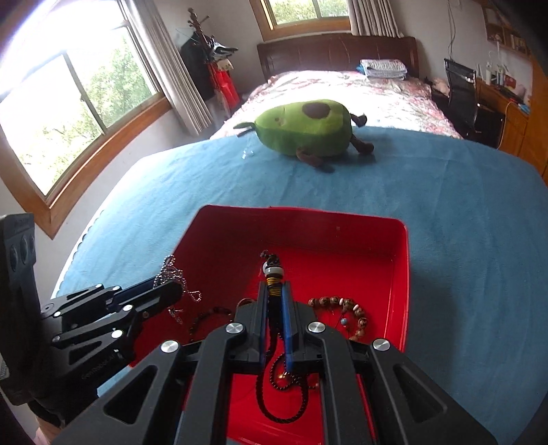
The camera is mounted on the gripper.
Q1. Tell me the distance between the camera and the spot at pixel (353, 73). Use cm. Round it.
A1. 150 cm

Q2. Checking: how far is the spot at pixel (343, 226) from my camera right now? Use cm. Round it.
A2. 21 cm

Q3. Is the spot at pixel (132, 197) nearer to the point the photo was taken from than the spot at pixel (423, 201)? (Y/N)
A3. N

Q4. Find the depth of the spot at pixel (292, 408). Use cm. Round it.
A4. 16 cm

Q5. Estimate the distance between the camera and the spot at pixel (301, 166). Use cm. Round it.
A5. 37 cm

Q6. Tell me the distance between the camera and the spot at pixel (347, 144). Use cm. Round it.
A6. 33 cm

